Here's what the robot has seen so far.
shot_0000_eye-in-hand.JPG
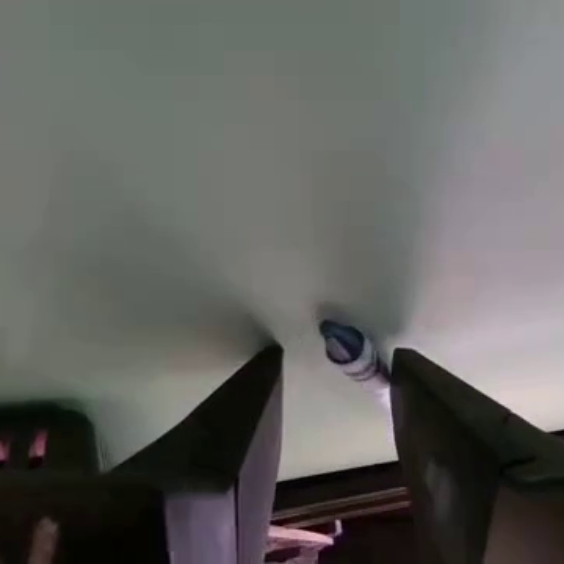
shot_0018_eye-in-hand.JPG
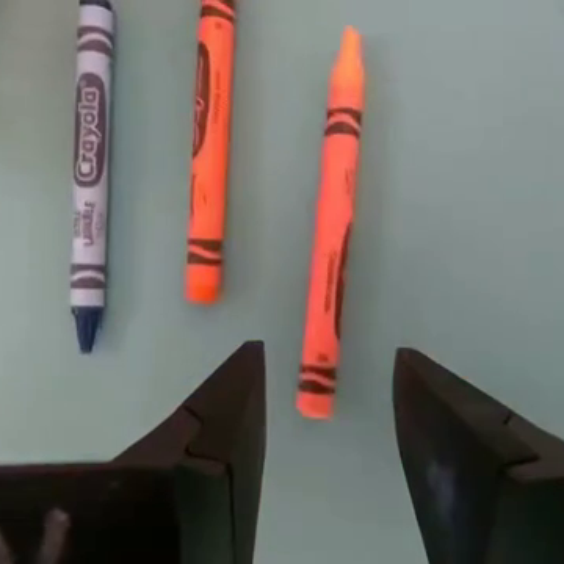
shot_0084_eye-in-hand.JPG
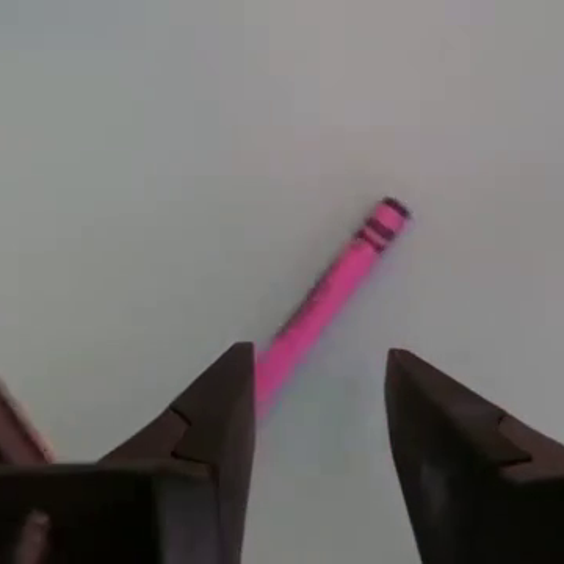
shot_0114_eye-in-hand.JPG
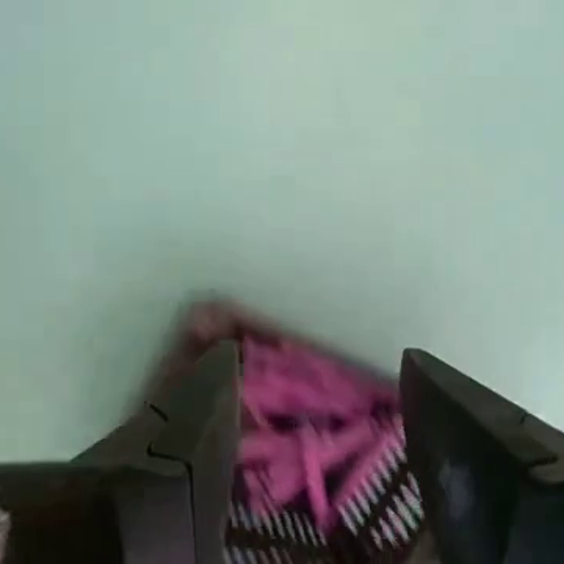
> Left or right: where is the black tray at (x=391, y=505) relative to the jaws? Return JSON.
{"estimate": "right"}
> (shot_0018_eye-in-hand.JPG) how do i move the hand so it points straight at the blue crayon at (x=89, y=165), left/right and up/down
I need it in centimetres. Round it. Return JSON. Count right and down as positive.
{"right_cm": -6, "down_cm": -4}
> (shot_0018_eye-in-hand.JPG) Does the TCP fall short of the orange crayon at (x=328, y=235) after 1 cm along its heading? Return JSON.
{"estimate": true}
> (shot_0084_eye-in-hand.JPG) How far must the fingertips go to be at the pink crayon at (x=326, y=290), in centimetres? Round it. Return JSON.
{"estimate_cm": 3}
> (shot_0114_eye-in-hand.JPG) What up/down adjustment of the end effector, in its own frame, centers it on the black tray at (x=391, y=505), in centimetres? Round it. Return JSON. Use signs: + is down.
{"down_cm": 13}
